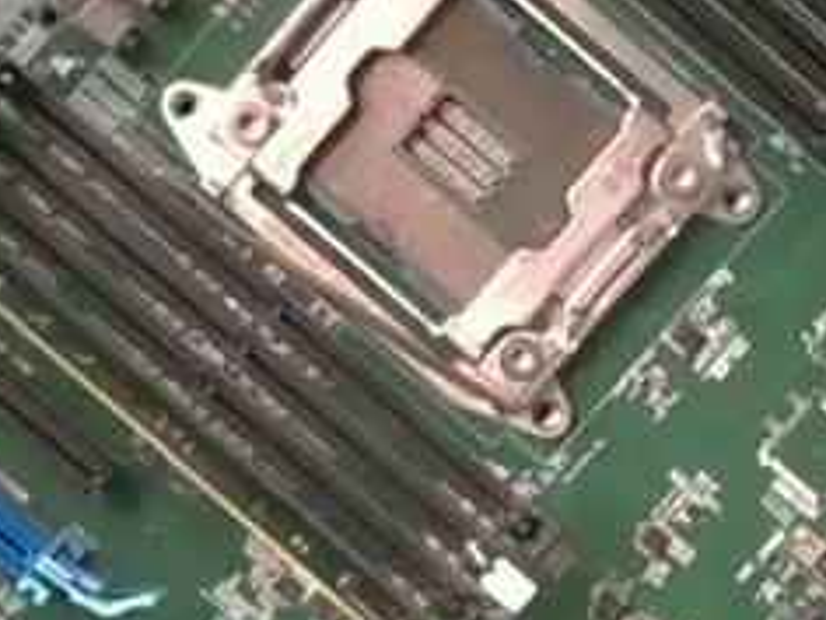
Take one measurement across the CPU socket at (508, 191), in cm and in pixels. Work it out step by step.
Physical span ≈ 8.4 cm
Edge pixels: (299, 10), (624, 292)
Apparent span = sqrt((624 - 299)^2 + (292 - 10)^2) = 430 px
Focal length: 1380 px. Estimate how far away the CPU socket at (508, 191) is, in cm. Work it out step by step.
Depth = focal length * physical span / apparent span = 1380 * 8.4 / 430 = 27.0 cm
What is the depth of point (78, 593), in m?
0.268
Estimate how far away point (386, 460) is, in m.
0.275
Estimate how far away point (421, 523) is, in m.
0.278
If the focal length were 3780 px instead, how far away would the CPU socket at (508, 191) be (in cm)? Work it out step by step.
Depth = focal length * physical span / apparent span = 3780 * 8.4 / 430 = 73.8 cm
